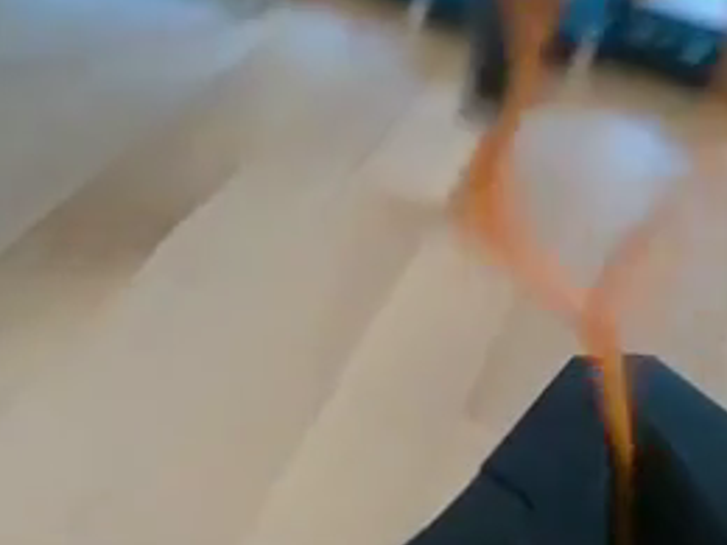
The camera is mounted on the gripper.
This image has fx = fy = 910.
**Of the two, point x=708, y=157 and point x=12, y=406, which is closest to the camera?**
Point x=12, y=406

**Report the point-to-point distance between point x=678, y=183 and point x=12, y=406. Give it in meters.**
0.322 m

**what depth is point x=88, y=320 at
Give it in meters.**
0.350 m

